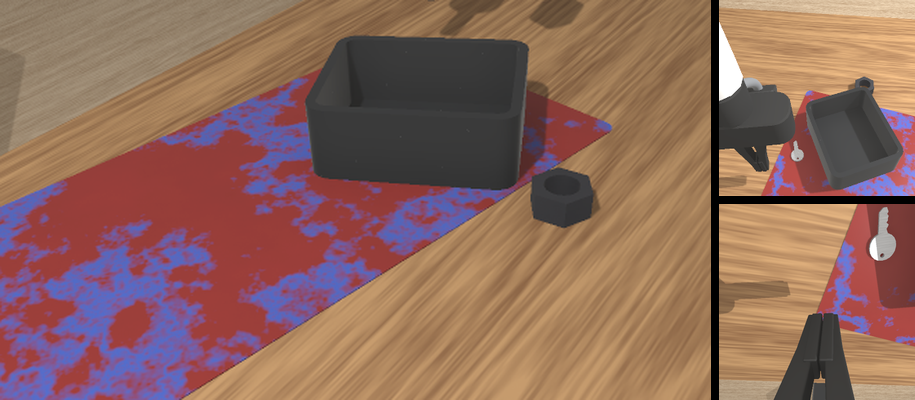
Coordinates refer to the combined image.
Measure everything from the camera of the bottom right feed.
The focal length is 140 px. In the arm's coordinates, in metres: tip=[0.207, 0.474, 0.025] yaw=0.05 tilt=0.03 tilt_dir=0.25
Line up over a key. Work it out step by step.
Key: pixel (882, 239)
Spot straight below the gripper: (825, 287)
Gap right in the picture ≈ 0.052 m
Gap up in the picture ≈ 0.045 m
Picture right, in the arm's axes = (cos(yaw), sin(yaw)) = (cos(0.05), sin(0.05)) = (0.999, 0.050)
Picture up, in the arm's axes = (-sin(yaw), cos(yaw)) = (-0.050, 0.999)
Move = gap right × picture right + gap up × picture up = 0.052 × (0.999, 0.050) + 0.045 × (-0.050, 0.999) = (0.050, 0.048) m
Goal = tip + move = (0.207, 0.474) + (0.050, 0.048) = (0.257, 0.522) m
Distance to move = √(0.050² + 0.048²) = 0.069 m
Lined up to begin with (within 0.02 m)? 0.069 ≥ 0.02, so no
